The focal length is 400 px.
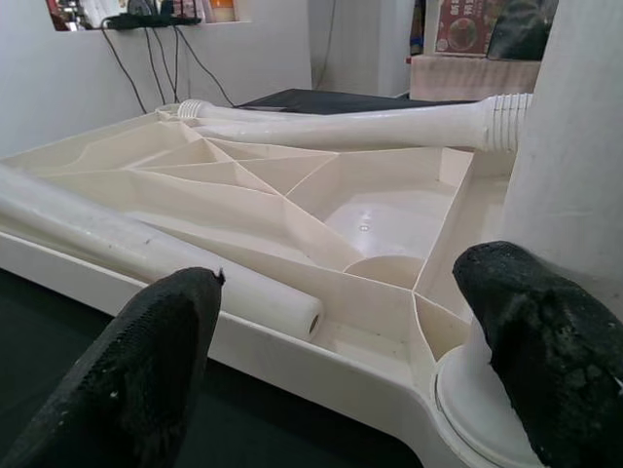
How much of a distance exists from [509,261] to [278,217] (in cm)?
15.6

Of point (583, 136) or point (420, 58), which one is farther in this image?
point (420, 58)

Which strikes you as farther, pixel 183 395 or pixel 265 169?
pixel 265 169

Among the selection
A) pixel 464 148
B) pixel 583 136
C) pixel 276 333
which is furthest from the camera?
pixel 464 148

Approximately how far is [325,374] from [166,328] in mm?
71

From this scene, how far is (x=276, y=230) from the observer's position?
0.224 m

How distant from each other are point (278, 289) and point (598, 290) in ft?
0.365

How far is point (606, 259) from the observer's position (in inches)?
3.08

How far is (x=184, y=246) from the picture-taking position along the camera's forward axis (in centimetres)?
19.1

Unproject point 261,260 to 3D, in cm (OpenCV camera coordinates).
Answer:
(-2.6, 1.2, 18.4)

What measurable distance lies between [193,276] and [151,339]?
2.1 centimetres

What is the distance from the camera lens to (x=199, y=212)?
0.802ft

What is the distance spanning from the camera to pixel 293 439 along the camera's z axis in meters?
0.132

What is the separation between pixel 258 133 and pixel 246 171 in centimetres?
5.6

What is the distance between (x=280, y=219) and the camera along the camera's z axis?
0.223 m

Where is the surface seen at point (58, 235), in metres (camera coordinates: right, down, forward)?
(-0.144, 0.000, 0.215)

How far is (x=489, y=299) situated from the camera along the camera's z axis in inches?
3.17

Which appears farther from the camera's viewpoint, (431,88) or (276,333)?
(431,88)

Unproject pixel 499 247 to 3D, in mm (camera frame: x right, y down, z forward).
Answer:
(42, 3, 90)

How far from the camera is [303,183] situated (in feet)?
0.827

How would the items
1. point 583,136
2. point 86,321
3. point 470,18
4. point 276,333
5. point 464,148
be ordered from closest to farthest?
point 583,136 → point 276,333 → point 86,321 → point 464,148 → point 470,18

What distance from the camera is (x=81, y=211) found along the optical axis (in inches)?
8.78

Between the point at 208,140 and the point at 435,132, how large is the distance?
0.602ft
